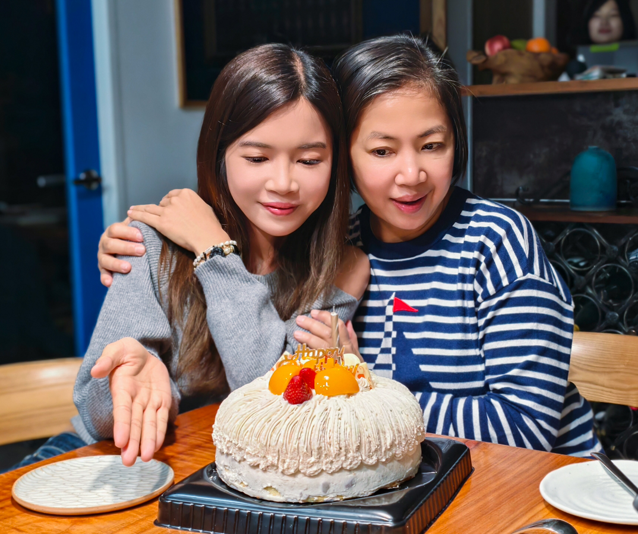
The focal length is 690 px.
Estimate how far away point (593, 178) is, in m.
1.577
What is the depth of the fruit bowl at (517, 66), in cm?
195.2
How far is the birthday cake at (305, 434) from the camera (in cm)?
76.1
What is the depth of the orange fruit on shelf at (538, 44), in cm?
203.1
